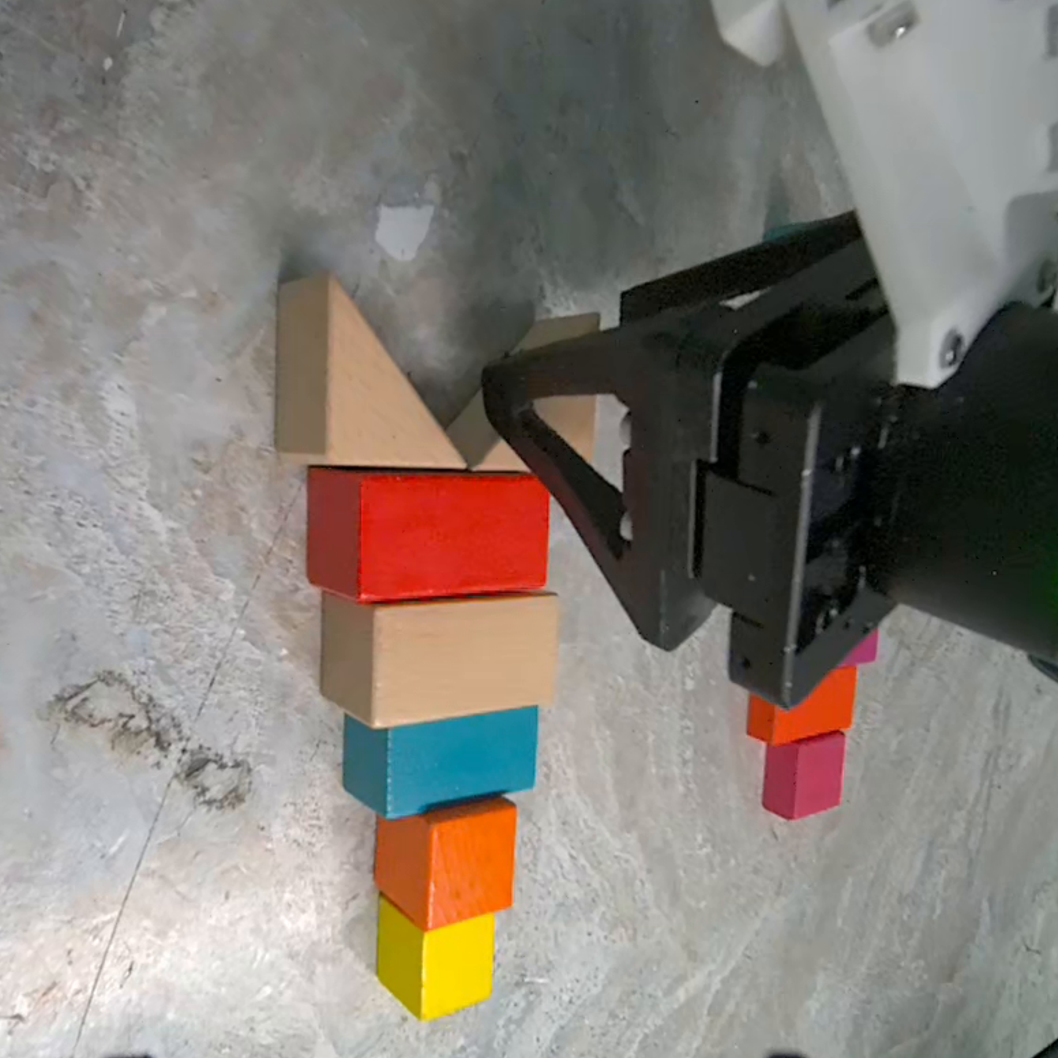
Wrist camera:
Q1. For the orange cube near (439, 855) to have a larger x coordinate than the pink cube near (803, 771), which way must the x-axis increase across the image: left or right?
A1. left

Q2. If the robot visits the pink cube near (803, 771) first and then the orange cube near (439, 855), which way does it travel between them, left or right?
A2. left

